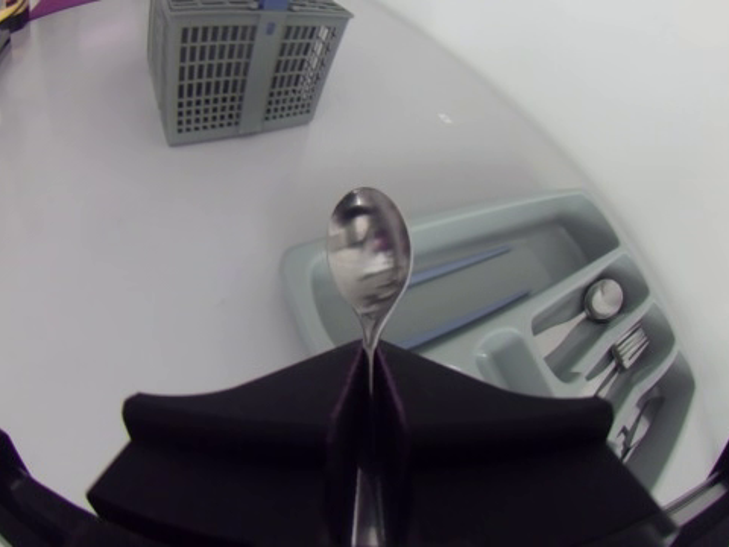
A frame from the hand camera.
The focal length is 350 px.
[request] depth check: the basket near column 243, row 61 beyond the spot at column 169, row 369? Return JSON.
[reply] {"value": true}
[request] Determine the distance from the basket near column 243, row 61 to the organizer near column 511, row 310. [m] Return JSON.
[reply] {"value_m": 0.255}
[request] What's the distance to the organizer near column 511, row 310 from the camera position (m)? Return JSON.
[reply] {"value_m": 0.206}
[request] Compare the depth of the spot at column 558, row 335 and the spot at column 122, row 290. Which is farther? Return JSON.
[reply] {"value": "spot at column 558, row 335"}
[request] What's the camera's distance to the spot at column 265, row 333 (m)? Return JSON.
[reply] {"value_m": 0.194}
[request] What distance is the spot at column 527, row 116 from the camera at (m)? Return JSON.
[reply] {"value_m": 0.578}
